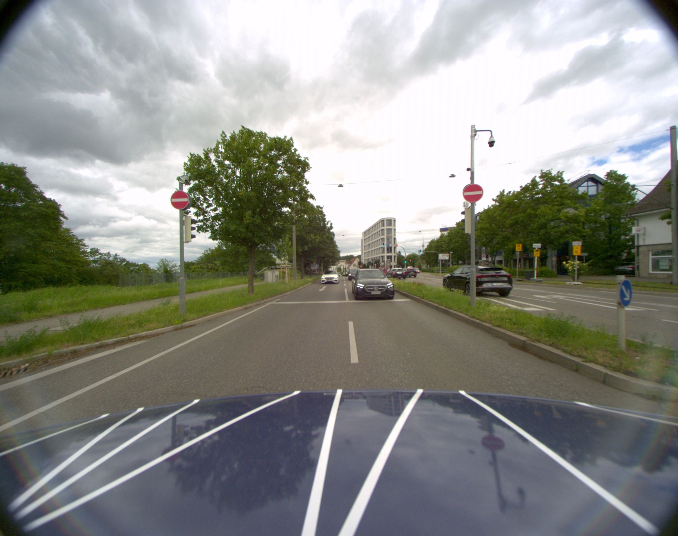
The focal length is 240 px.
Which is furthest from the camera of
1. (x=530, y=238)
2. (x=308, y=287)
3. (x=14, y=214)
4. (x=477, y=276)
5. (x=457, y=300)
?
(x=530, y=238)

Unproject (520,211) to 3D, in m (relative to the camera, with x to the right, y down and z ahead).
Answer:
(24.98, -8.17, 33.02)

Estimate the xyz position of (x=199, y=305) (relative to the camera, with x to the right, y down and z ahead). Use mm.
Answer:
(-5475, 1336, 9245)

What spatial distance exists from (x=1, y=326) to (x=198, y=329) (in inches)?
222

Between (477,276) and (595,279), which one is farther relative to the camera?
(595,279)

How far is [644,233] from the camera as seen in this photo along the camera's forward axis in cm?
2279

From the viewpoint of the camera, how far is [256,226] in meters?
10.8

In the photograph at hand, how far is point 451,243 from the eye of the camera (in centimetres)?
6960

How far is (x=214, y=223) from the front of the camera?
11.6 metres

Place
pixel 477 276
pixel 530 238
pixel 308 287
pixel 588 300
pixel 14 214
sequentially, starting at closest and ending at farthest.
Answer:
pixel 477 276 → pixel 588 300 → pixel 308 287 → pixel 14 214 → pixel 530 238

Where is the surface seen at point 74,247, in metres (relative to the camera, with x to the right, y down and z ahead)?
(-41.50, -3.63, 37.18)

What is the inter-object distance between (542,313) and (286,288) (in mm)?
14000

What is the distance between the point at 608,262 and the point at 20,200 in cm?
6134

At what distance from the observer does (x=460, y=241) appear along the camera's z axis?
60.4 metres

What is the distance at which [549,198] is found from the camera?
29168 mm

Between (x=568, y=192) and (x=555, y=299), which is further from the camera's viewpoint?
(x=568, y=192)

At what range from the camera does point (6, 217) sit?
22.7m

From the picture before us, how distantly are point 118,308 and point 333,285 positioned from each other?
1587 cm

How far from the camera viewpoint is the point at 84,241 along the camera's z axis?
38029mm

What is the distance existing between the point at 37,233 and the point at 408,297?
32.4 meters

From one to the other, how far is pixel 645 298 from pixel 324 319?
15.4m

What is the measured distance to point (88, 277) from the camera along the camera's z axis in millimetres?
40479
